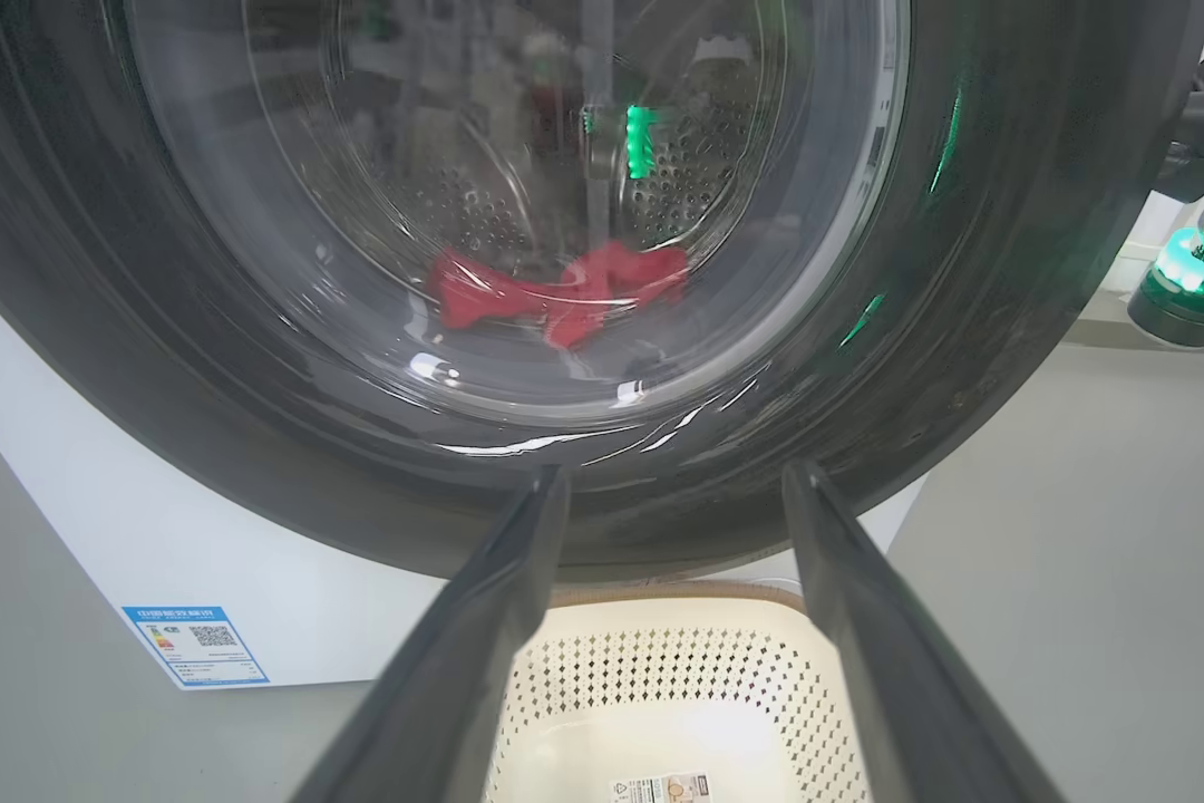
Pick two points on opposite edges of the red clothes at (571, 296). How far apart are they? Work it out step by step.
Real span ≈ 14.3 cm
Edges: (441, 303), (672, 291)
Apparent span = √((672 − 441)² + (303 − 291)²) = 231 px
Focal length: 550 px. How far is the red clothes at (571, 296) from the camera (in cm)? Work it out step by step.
Depth = focal length × real span / apparent span = 550 × 14.3 / 231 = 34.0 cm
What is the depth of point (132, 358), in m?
0.228
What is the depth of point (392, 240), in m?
0.319
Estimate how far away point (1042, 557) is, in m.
0.682
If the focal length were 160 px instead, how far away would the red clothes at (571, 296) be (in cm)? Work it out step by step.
Depth = focal length × real span / apparent span = 160 × 14.3 / 231 = 9.9 cm
